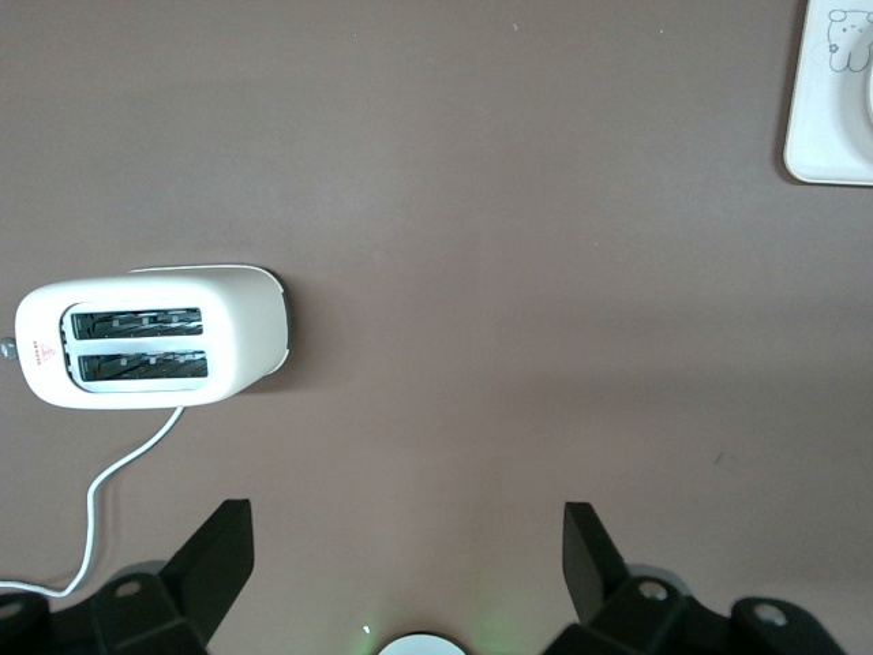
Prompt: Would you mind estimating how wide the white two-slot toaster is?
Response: 13.9 cm.

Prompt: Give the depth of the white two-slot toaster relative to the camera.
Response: 53.5 cm.

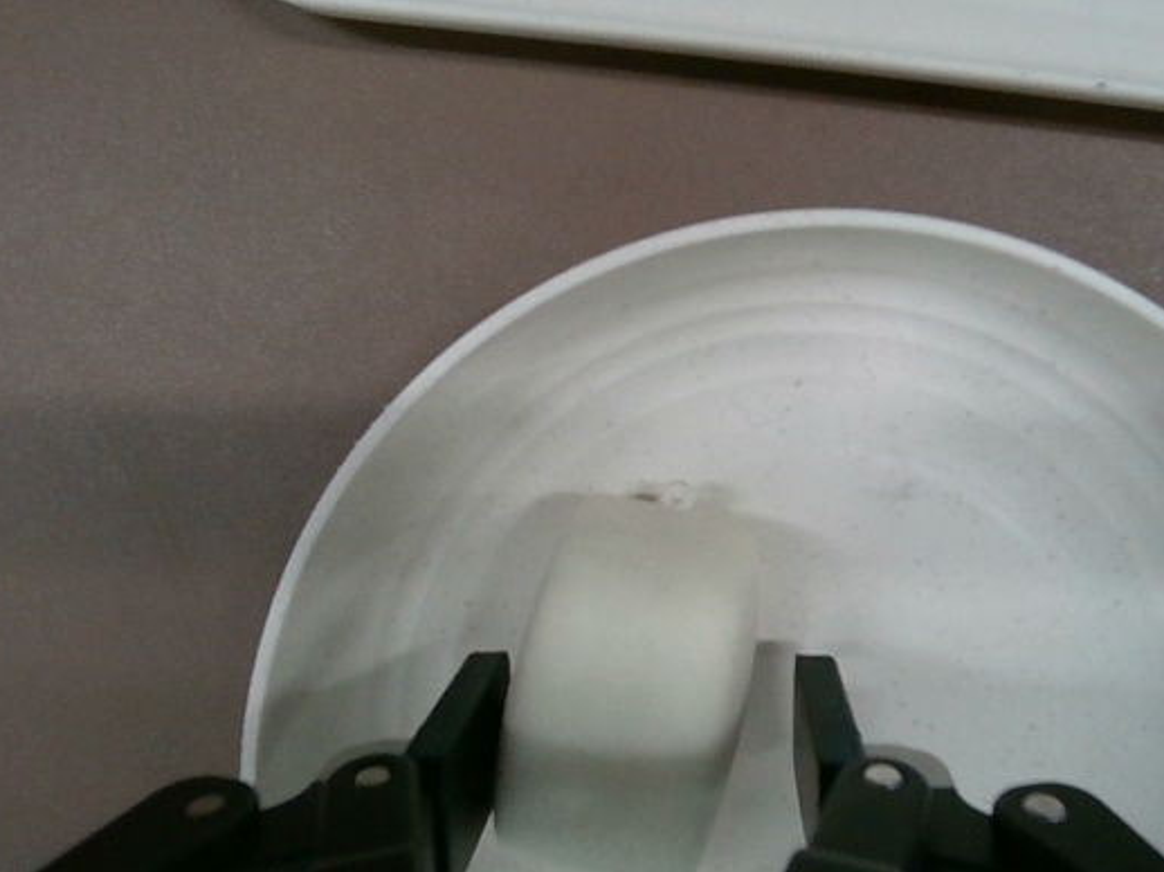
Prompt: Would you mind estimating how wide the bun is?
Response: 3.7 cm.

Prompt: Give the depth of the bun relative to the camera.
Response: 13.2 cm.

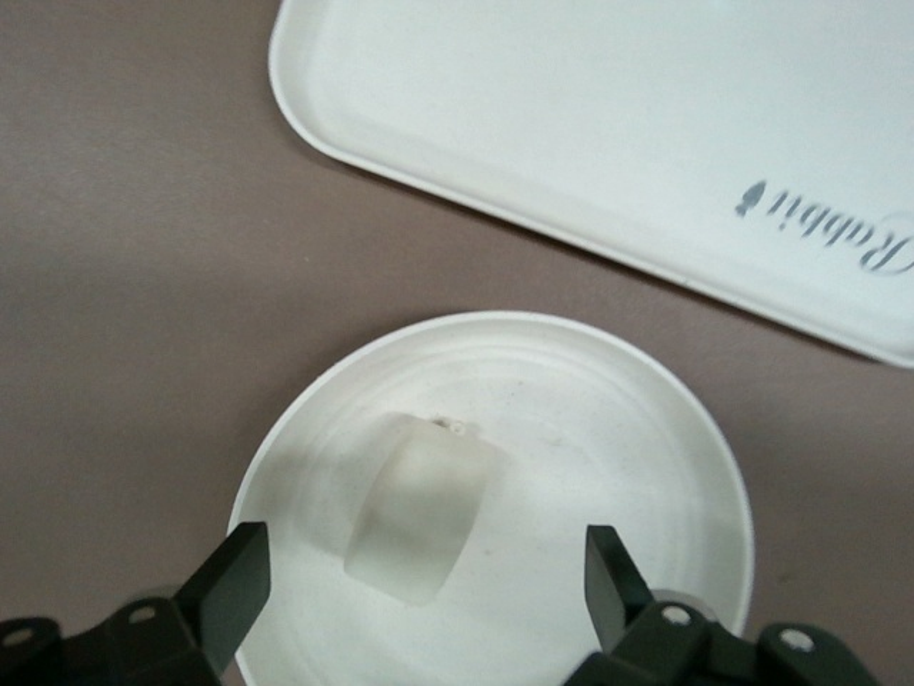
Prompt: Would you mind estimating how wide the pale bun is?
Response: 4.2 cm.

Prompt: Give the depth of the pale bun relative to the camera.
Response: 21.0 cm.

